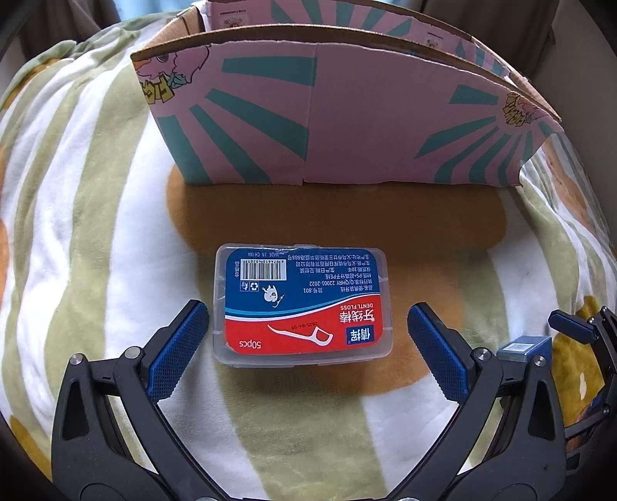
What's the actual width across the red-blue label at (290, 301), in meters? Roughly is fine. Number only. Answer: 0.05
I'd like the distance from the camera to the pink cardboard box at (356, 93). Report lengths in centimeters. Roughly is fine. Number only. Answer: 10
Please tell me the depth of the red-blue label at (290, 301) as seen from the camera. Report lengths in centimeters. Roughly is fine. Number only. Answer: 9
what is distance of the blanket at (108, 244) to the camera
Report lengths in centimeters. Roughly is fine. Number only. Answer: 12
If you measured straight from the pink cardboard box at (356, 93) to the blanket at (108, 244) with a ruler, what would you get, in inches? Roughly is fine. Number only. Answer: 7
